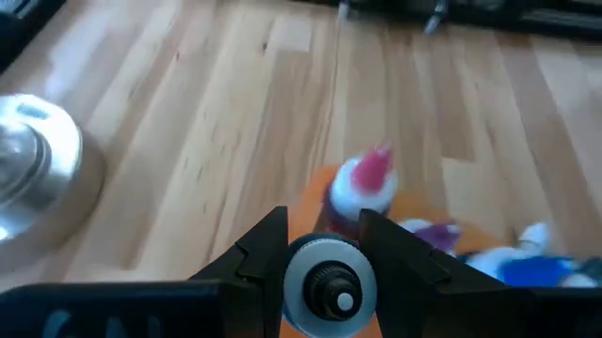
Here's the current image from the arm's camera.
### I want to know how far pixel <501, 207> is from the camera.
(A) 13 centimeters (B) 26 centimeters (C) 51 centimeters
B

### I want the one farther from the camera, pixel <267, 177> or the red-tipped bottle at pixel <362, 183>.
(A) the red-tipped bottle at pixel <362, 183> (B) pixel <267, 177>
B

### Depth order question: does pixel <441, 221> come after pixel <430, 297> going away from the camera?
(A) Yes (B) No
A

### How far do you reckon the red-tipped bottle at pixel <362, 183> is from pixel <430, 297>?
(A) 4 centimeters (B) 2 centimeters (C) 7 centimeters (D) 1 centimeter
C

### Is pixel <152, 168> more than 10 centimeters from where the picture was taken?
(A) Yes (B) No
A

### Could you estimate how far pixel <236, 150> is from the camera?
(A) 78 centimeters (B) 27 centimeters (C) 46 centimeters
B

